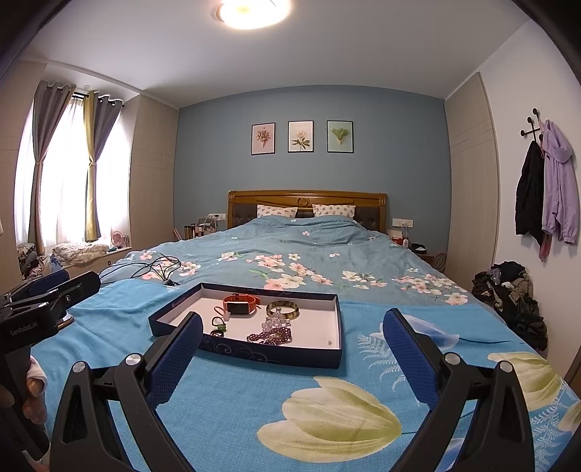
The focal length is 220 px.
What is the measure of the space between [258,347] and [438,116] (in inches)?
119.37

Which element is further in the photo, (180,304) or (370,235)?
(370,235)

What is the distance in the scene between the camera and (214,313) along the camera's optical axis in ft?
1.30

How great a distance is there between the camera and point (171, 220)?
109.15 inches

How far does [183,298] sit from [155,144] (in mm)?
2792

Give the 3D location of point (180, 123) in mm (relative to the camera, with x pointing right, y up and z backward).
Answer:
(-1601, 1841, -2534)

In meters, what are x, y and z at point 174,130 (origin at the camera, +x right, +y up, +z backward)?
(-1.658, 1.704, -2.497)

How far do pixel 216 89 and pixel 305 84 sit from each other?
1099mm

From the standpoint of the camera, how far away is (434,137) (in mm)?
1985

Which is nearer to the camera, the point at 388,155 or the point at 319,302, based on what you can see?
the point at 319,302

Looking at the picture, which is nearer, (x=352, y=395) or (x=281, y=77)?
(x=352, y=395)

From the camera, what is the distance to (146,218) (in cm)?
230.1

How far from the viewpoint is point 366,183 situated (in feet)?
7.50

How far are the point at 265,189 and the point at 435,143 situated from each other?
6.962ft

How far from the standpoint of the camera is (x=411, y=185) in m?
2.18

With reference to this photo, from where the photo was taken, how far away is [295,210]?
7.608 feet

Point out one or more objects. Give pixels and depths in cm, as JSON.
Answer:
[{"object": "bed", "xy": [232, 407], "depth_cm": 18.8}]

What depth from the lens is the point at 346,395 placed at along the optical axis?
20.8cm
